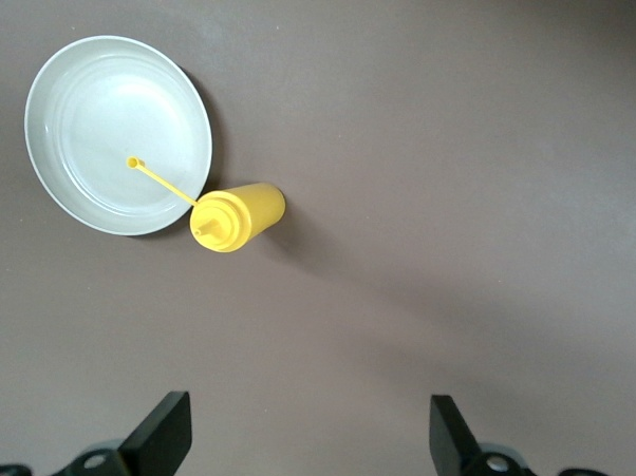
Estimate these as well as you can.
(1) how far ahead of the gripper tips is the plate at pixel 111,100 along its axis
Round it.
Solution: 29 centimeters
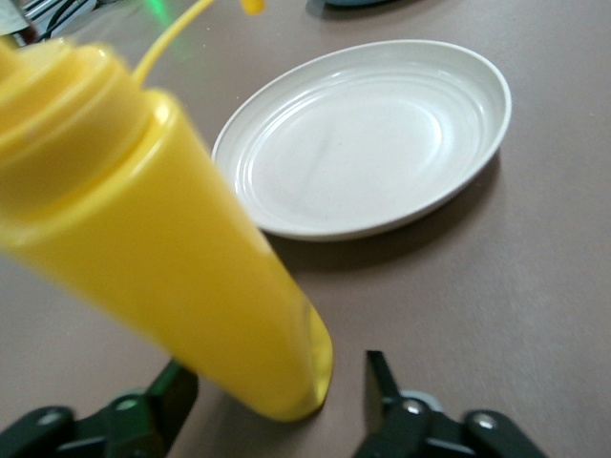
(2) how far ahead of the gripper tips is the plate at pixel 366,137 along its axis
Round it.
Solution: 11 centimeters
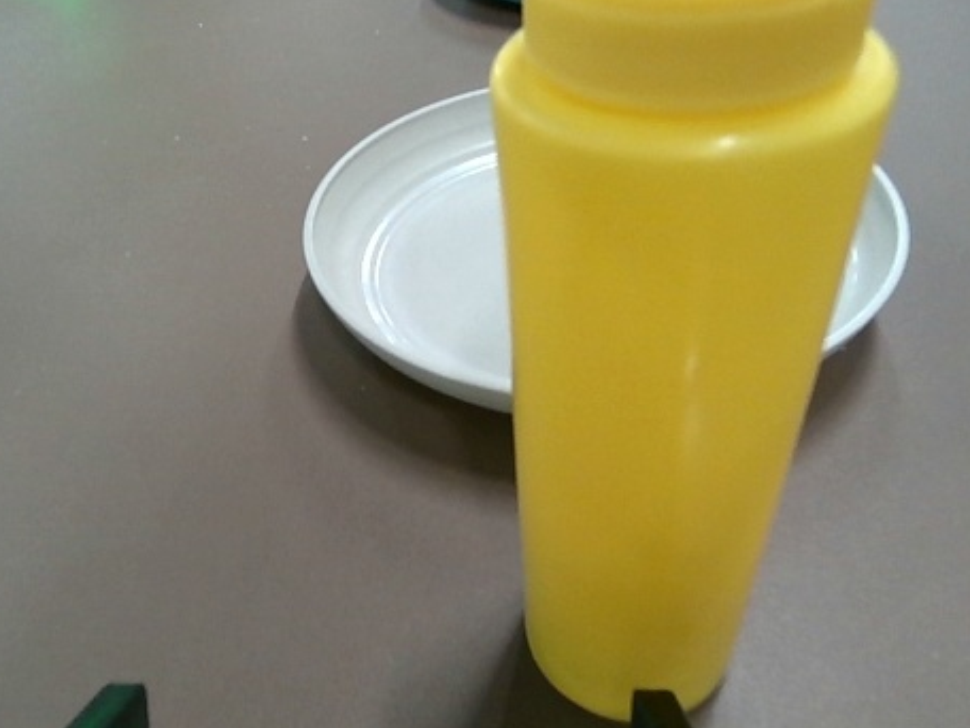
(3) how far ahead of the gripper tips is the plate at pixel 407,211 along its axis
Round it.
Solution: 17 centimeters
